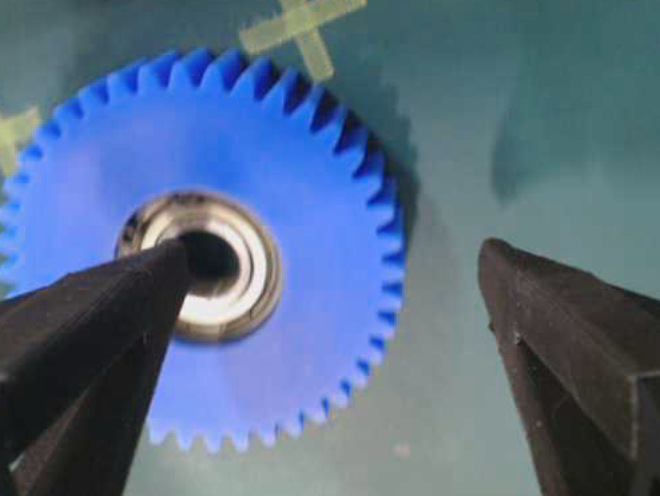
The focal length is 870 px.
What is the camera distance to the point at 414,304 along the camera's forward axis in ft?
0.647

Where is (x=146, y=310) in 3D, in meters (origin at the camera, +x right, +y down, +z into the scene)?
(-0.028, 0.009, 0.131)

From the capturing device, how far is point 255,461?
0.216m

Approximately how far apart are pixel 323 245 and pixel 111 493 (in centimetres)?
6.9

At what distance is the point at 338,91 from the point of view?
0.181 m

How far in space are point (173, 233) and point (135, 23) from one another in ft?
0.145

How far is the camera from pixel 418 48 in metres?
0.177

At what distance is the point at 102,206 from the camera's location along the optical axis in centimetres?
17.5

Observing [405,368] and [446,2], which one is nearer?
[446,2]

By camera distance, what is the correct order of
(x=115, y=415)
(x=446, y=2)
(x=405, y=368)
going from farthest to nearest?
(x=405, y=368)
(x=446, y=2)
(x=115, y=415)

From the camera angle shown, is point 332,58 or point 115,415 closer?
point 115,415

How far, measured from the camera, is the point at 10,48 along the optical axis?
18.4 centimetres

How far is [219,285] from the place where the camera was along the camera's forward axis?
18.4 cm

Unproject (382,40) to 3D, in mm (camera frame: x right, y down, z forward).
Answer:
(11, -42, 177)

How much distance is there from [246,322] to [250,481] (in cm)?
5.6

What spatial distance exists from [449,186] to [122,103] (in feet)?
0.230

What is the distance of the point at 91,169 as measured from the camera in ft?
0.564

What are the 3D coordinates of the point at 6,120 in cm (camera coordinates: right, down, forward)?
(-7.1, -2.8, 19.0)

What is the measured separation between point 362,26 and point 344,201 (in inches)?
1.45

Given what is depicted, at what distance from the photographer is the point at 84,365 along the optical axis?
108 mm

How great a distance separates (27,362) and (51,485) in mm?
32

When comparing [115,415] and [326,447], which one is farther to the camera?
[326,447]

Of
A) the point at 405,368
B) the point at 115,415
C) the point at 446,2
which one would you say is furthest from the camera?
the point at 405,368
